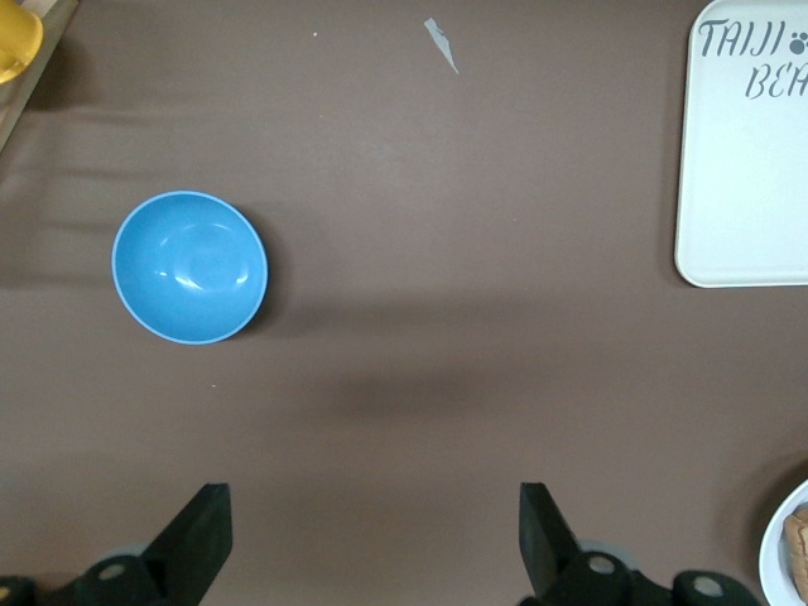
What offset, measured in the gripper's frame, separates the fingertips from the blue bowl @ x=190, y=258? No need to be exact.
You'd move 198 mm to the left, 84 mm up and 307 mm forward.
